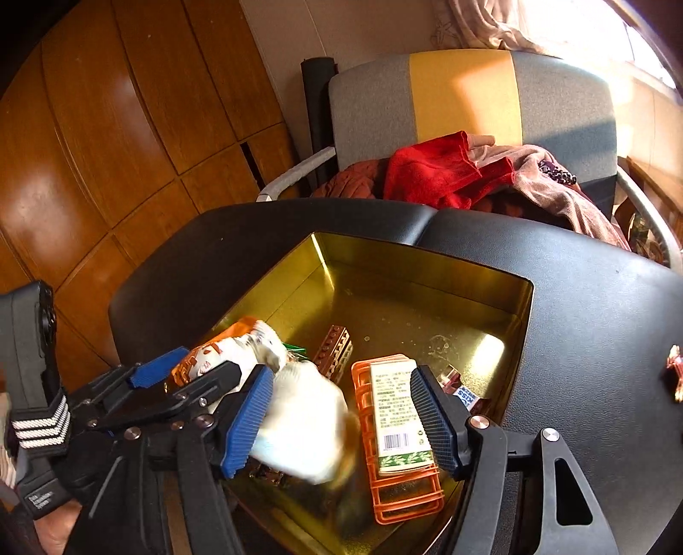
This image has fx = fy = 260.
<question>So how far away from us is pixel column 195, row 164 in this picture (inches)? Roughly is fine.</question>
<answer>Approximately 38 inches.</answer>
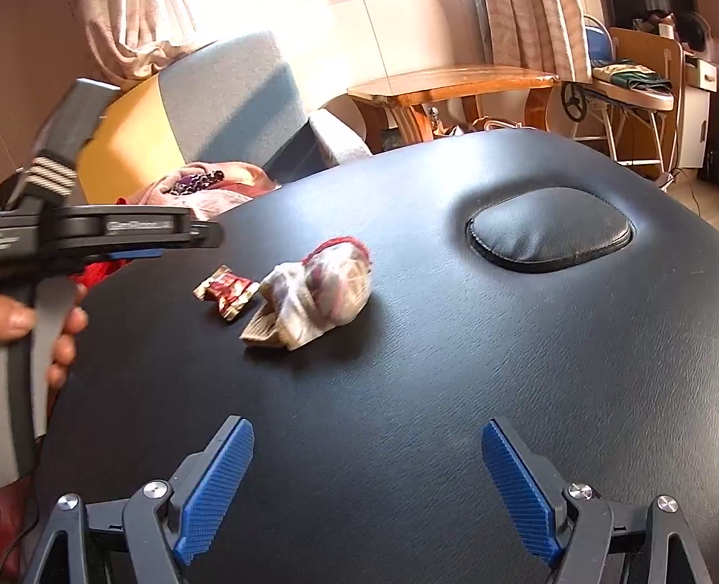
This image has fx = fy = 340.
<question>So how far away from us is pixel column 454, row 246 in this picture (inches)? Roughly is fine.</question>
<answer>Approximately 10 inches.</answer>
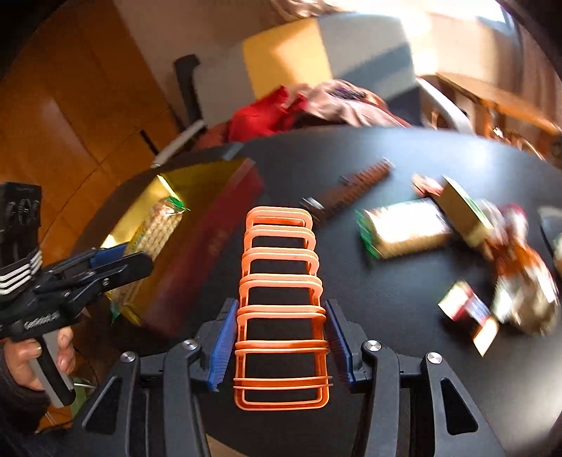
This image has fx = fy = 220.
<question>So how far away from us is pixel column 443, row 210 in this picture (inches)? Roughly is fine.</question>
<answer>Approximately 8 inches.</answer>
